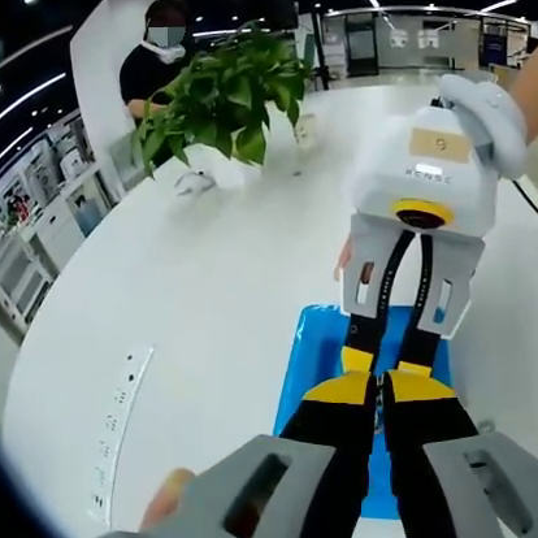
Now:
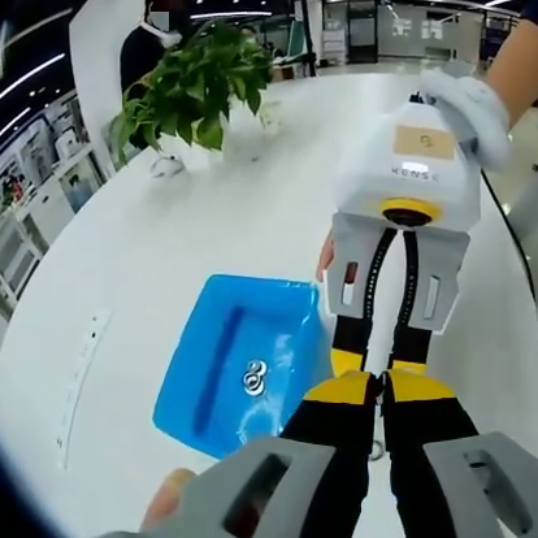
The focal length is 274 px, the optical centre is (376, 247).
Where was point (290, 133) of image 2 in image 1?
[328, 146]
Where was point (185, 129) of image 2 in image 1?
[224, 139]
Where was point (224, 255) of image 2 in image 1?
[293, 278]
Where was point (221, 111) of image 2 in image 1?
[263, 120]
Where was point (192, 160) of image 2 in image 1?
[224, 175]
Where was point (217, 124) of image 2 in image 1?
[260, 134]
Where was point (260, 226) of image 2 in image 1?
[329, 245]
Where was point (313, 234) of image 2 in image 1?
hidden
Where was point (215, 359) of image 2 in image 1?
hidden
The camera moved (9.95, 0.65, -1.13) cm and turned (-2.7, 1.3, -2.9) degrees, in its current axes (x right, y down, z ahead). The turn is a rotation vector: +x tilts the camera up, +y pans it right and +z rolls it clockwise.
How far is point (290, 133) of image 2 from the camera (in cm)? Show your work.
Match in image 1: (328, 146)
Lens distortion: too large to triangulate
Estimated depth: about 66.7 cm
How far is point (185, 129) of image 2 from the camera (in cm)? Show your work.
Match in image 1: (224, 139)
Lens distortion: too large to triangulate
Estimated depth: about 39.0 cm
